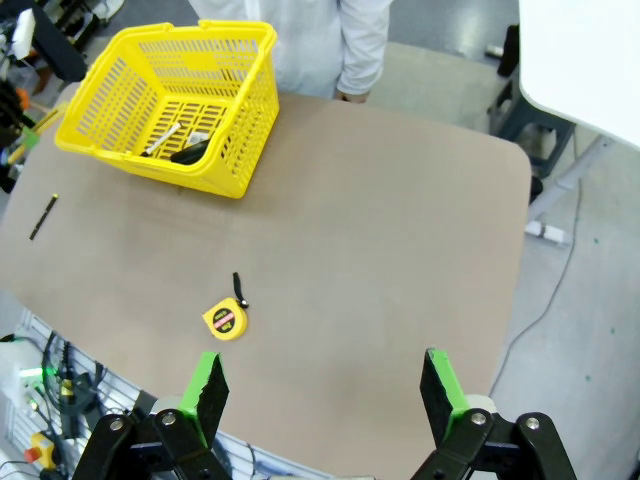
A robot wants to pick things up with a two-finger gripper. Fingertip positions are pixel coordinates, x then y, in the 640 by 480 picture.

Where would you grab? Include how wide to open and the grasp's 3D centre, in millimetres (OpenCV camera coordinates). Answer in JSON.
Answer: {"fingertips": [[229, 346], [236, 292]], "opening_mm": 85, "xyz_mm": [-136, 108, 548]}

